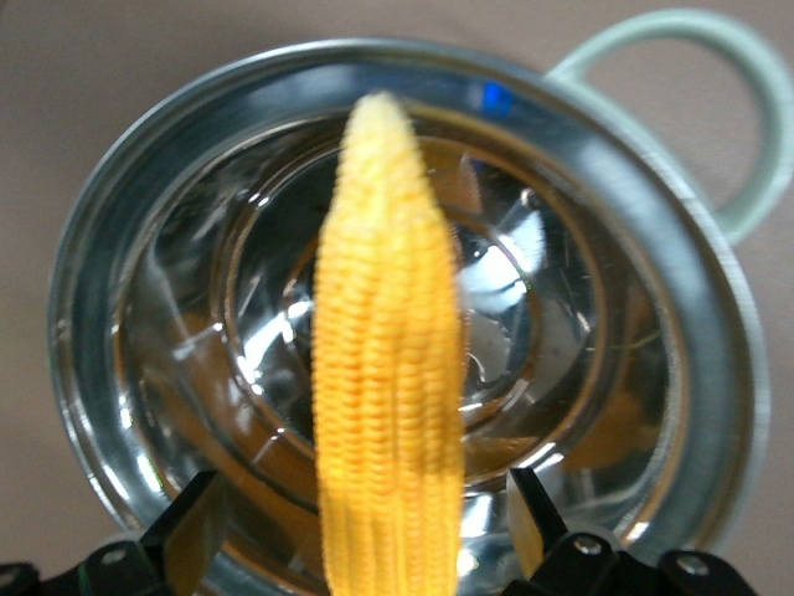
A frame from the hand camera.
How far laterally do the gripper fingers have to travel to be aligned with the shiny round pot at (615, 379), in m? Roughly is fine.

It comes to 0.11 meters to the right.

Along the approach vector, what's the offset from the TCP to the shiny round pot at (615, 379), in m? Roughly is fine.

0.05 meters.

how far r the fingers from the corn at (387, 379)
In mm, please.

The gap is 37 millimeters.

